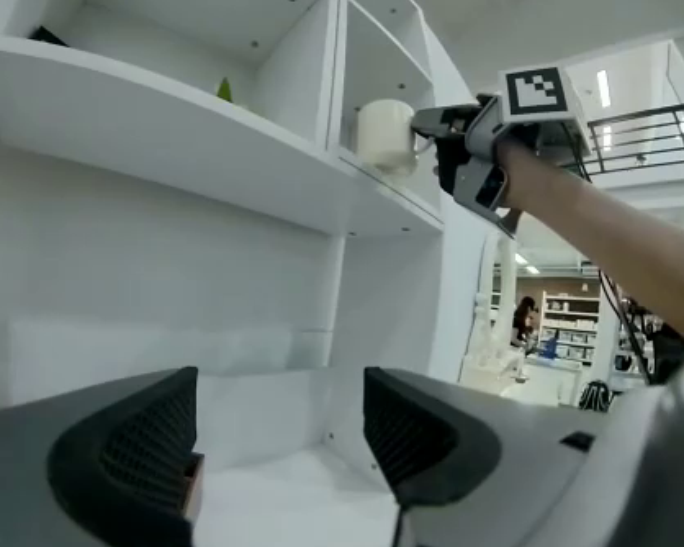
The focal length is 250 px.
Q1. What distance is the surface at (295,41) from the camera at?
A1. ~0.291 meters.

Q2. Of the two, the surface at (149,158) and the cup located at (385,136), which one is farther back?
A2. The cup located at (385,136).

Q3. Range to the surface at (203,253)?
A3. ~0.383 meters.

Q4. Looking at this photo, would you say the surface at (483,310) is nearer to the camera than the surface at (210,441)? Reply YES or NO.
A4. NO.

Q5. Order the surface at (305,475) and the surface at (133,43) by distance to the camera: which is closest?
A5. The surface at (133,43).

